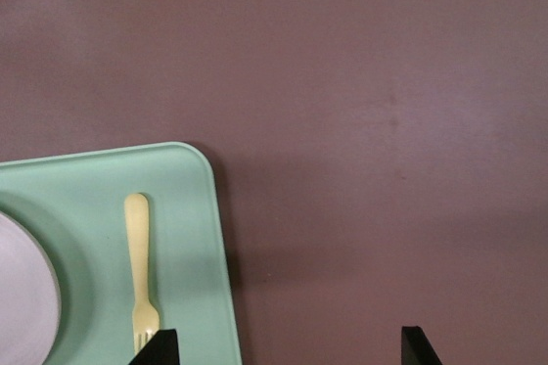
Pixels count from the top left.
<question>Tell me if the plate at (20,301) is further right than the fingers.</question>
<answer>No.</answer>
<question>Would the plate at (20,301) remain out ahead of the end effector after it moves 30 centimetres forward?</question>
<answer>No.</answer>
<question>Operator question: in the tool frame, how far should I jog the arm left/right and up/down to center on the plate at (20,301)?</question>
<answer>27.1 centimetres left, 6.5 centimetres down.</answer>
